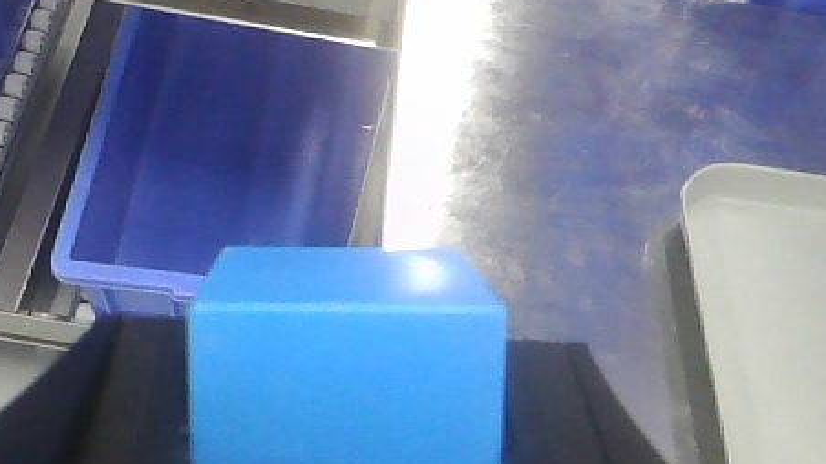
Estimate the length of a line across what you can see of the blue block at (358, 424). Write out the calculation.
Actual size ≈ 3.3 cm
Opposite edges: (192, 424), (501, 424)
Size in pixels = 501 − 192 = 309 px
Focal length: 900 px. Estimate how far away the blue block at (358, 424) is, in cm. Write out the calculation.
Distance = focal length × actual size / size in pixels = 900 × 3.3 / 309 = 9.6 cm
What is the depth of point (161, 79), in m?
1.14
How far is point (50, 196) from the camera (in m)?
1.05
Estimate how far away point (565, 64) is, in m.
0.48
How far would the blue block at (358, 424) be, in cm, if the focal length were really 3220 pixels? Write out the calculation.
Distance = focal length × actual size / size in pixels = 3220 × 3.3 / 309 = 34.4 cm
